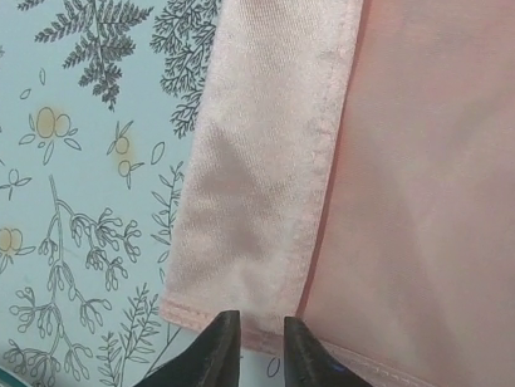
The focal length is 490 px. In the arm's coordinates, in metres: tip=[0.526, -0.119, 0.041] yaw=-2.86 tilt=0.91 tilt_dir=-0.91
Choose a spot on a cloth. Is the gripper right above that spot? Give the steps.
Cloth: pixel (466, 229)
Where the gripper would land: (278, 319)
Gap right in the image ≈ 0.056 m
Gap up in the image ≈ 0.029 m
Image right, in the arm's axes = (cos(yaw), sin(yaw)) = (cos(-2.86), sin(-2.86)) = (-0.961, -0.278)
Image up, in the arm's axes = (-sin(yaw), cos(yaw)) = (0.278, -0.961)
Move = gap right · image right + gap up · image up = 0.056 · (-0.961, -0.278) + 0.029 · (0.278, -0.961) = (-0.046, -0.043) m
Goal = tip + move = (0.526, -0.119) + (-0.046, -0.043) = (0.480, -0.162) m
Length of the move = √((-0.046)² + (-0.043)²) = 0.063 m
Lined up (within 0.02 m)? 0.063 ≥ 0.02, so no
